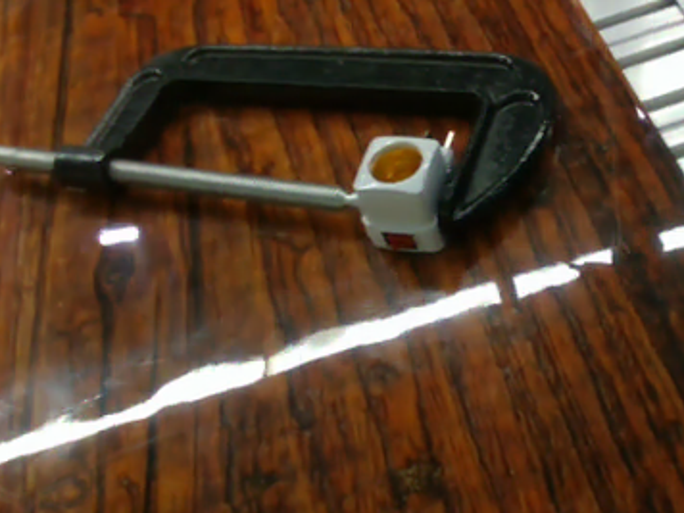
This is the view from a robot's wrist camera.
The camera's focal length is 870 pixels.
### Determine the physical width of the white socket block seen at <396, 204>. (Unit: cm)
4.3 centimeters

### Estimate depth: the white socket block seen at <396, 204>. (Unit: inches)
The white socket block seen at <396, 204> sits about 17.5 inches away.

